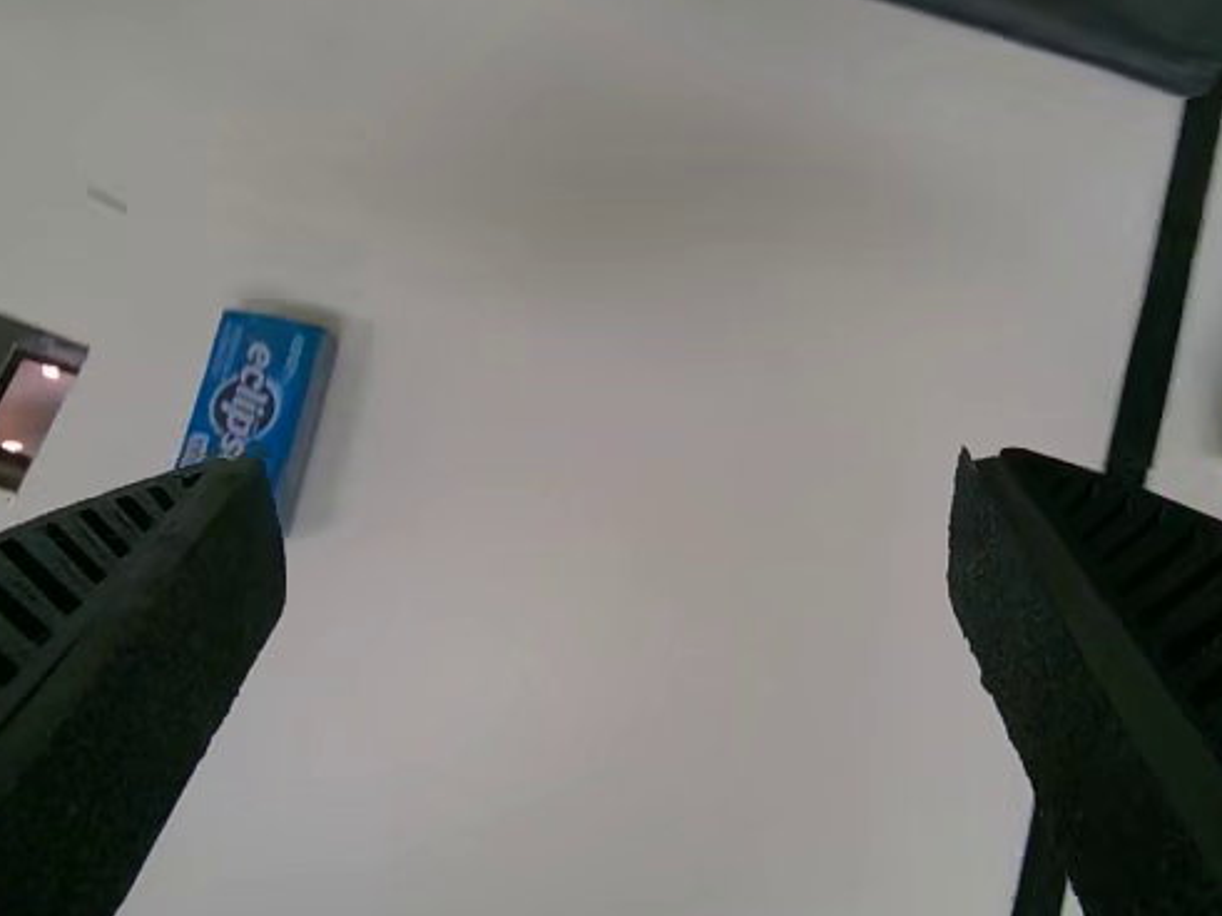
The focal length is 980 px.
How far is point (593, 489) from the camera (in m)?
0.37
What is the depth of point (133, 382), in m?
0.37
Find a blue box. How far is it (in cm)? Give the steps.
Pixel: (252, 401)
Endpoints: (197, 393), (314, 427)
Size in pixels = √((314 − 197)² + (427 − 393)²) = 122 px
Physical size ≈ 4.2 cm
Distance = focal length × physical size / size in pixels = 980 × 4.2 / 122 = 33.7 cm
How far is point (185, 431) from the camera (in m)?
0.34
